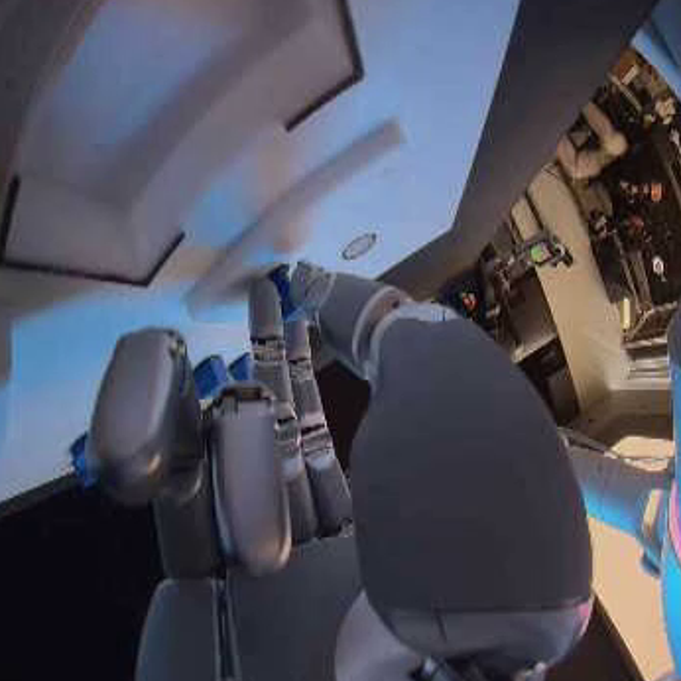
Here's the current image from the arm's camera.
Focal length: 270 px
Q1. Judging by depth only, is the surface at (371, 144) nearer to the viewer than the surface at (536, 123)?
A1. yep

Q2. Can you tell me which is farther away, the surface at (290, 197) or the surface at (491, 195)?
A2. The surface at (491, 195) sits farther back.

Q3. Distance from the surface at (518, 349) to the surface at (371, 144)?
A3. They're about 52 inches apart.

